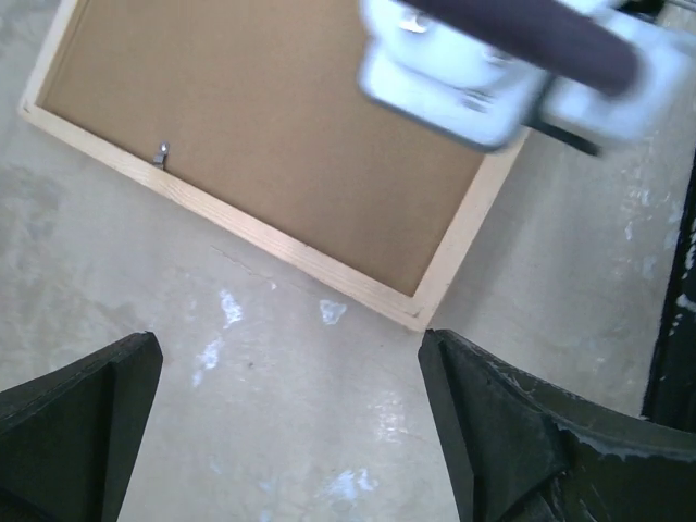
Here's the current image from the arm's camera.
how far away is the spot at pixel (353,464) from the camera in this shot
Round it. 0.29 meters.
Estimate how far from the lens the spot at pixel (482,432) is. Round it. 0.11 meters.
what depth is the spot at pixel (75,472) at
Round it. 0.09 meters.
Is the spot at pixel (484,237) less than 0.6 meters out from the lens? Yes.
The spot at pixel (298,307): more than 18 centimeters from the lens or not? Yes.
